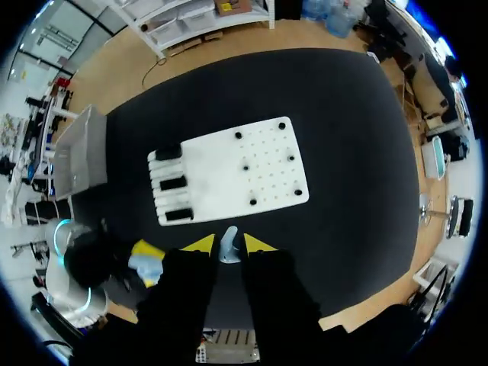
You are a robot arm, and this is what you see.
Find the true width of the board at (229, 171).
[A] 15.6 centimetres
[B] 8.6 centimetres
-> A
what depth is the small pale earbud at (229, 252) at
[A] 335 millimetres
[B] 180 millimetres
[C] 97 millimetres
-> C
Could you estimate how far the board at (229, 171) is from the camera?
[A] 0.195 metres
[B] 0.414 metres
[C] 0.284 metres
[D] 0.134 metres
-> C
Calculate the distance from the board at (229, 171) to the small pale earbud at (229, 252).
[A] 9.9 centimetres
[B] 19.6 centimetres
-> B
